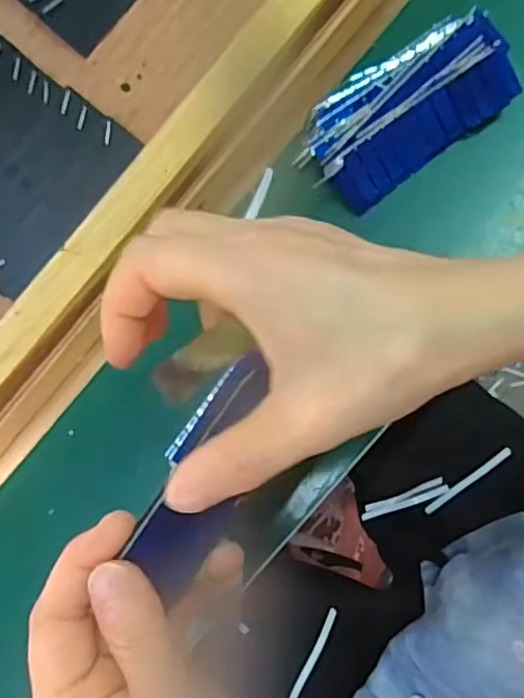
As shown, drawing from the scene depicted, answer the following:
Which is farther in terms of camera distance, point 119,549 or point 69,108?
point 69,108

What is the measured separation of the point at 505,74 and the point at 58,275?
9.35 inches

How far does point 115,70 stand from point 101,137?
35 mm

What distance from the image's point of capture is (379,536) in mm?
489

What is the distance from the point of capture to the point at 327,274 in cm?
18.8

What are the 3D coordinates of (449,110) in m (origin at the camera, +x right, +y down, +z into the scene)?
(0.092, -0.115, 0.314)

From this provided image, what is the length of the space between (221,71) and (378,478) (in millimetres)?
344

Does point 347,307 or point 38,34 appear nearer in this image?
point 347,307

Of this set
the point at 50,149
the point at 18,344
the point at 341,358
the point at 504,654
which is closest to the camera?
the point at 341,358

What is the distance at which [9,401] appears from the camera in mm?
288

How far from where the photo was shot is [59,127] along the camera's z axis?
0.301 m

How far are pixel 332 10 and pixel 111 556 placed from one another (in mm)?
248

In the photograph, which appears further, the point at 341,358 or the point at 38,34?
the point at 38,34

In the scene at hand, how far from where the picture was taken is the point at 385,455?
1.696ft

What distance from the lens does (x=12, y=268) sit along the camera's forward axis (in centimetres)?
29.5

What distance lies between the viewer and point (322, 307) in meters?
0.187

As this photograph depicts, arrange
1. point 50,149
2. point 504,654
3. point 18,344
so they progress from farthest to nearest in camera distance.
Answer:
1. point 50,149
2. point 18,344
3. point 504,654

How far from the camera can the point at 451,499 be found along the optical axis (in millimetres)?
465

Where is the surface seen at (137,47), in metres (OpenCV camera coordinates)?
(-0.057, -0.138, 0.308)

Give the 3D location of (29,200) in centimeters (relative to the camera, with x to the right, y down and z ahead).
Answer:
(-10.5, -6.6, 29.8)

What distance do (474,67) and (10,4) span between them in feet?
0.736

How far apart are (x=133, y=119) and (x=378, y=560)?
36.4cm

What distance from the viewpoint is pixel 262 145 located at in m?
0.316
